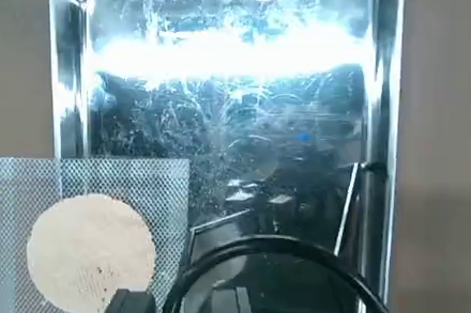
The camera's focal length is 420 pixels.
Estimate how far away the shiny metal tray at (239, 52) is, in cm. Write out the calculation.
Actual size ≈ 20.3 cm
Edge pixels: (54, 94), (397, 110)
Size in the image = √((397 - 54)² + (110 - 94)²) = 343 px
Distance = focal length × actual size / size in the image = 420 × 20.3 / 343 = 24.9 cm
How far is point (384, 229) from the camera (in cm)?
23.3
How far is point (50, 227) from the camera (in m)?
0.27
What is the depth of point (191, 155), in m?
0.27
